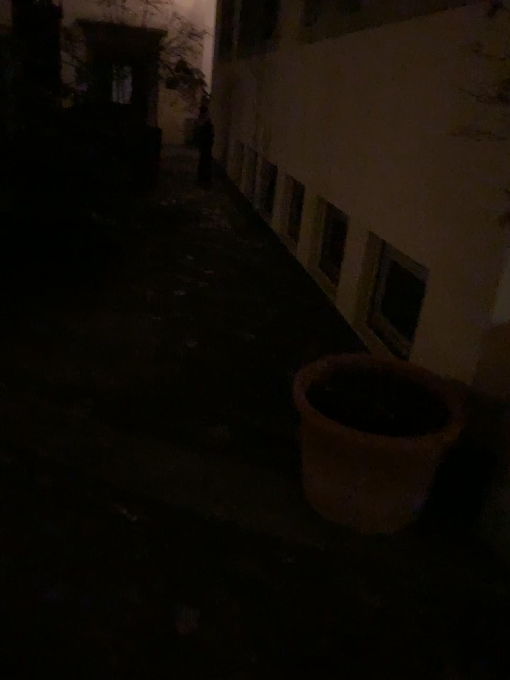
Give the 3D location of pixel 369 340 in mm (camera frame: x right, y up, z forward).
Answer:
(671, -43, 3283)

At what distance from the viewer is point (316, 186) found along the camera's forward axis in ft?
13.4

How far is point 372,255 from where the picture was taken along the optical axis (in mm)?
3352

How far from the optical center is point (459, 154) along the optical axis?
2.23 metres

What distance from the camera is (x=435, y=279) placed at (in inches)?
94.6

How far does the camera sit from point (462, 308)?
2.16m

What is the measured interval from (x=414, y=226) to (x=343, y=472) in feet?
4.38

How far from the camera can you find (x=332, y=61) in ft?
13.2

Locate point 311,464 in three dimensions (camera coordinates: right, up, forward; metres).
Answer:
(0.20, -0.46, 1.95)

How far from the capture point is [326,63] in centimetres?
412

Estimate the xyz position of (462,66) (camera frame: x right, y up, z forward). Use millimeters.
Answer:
(815, 1041, 2205)

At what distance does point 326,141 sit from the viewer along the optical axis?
3.94 metres

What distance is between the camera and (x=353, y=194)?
337 centimetres

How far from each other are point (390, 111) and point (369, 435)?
1885mm
